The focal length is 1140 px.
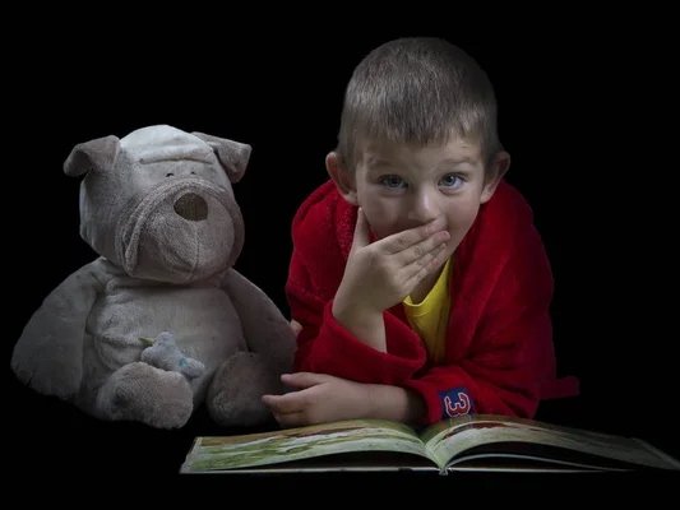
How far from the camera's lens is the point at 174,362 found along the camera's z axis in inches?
87.5

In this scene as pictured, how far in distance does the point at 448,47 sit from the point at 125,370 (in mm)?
864

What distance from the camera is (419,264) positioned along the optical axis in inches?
81.6

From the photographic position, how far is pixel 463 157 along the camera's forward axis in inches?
80.1

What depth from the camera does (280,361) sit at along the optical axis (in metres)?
2.37

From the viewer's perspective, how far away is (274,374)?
2306 mm

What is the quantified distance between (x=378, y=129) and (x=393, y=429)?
0.53 meters

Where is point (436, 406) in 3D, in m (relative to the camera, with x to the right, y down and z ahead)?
(0.18, 0.28, 2.11)

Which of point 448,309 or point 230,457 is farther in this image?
point 448,309

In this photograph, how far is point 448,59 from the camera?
2.09 metres

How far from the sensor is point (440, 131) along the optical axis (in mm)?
2006

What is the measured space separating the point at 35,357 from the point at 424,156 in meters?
0.87

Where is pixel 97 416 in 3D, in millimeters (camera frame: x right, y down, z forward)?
(-467, 311, 2208)

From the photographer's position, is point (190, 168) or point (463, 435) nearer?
point (463, 435)

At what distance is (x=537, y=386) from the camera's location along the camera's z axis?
2262 mm

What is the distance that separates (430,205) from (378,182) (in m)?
0.11

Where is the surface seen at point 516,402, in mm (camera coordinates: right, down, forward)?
(339, 284, 2200)

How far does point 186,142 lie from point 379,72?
0.47 metres

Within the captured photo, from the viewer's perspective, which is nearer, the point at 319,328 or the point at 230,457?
the point at 230,457

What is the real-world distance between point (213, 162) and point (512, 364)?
73cm

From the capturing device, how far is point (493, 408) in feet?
7.12
